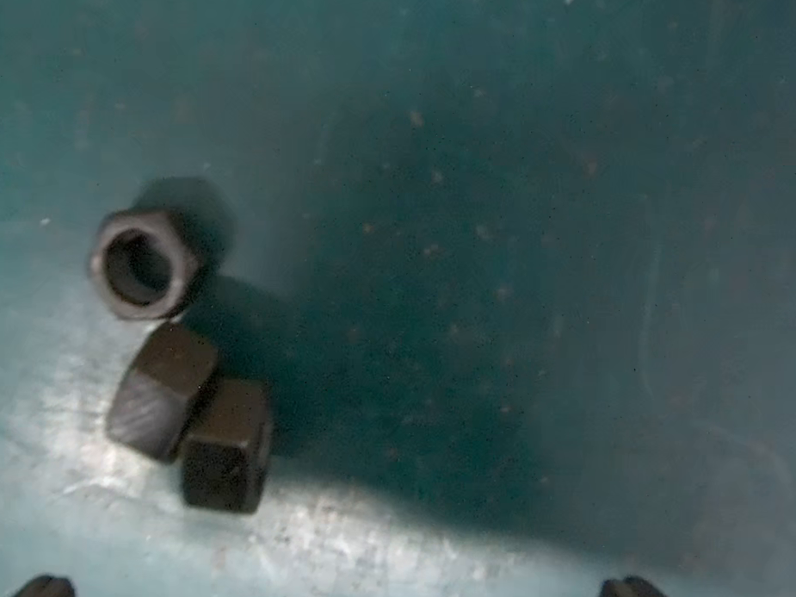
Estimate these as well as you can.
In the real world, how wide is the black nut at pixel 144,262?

20 mm

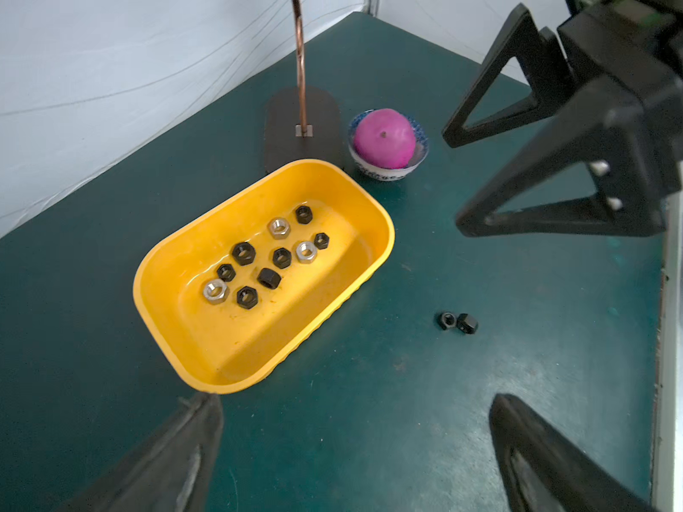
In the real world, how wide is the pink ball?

81 mm

